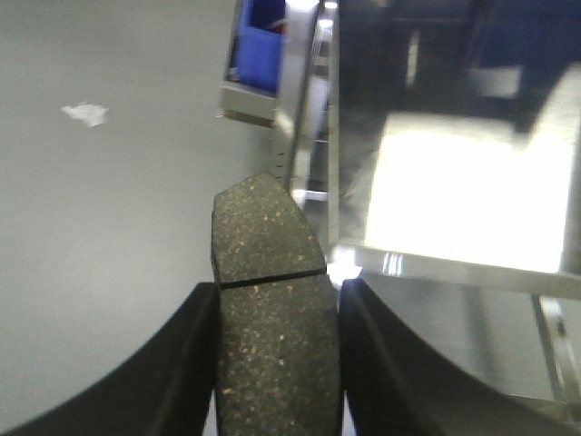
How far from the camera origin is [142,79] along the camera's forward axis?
146.1 cm

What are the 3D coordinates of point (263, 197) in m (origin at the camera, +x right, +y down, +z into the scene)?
(-0.006, 0.000, 0.164)

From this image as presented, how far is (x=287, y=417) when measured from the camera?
104mm

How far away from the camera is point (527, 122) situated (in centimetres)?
51.4

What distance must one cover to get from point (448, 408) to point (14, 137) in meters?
1.415

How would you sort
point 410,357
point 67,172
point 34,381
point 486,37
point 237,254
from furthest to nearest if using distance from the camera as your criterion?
point 67,172
point 34,381
point 486,37
point 237,254
point 410,357

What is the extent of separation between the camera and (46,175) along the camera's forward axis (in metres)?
1.166

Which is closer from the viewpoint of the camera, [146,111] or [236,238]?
[236,238]

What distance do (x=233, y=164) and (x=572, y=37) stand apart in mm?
918

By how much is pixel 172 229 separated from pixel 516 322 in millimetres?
932

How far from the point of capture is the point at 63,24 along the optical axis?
60.12 inches

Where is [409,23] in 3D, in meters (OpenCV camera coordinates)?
(0.190, -0.254, 0.655)

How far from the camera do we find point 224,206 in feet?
0.533

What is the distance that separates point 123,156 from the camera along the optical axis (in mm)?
1228

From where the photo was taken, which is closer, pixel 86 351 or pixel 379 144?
pixel 379 144

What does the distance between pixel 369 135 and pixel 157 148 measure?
0.919 m

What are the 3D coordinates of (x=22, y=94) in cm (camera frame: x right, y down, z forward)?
(-78.8, -31.9, 139.0)

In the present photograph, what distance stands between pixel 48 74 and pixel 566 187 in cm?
149.8

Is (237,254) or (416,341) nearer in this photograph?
(416,341)

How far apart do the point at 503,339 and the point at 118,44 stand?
1459mm

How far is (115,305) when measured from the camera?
1029 mm

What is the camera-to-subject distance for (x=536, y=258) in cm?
41.3

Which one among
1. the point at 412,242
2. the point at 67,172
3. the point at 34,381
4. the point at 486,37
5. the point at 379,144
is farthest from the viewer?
the point at 67,172
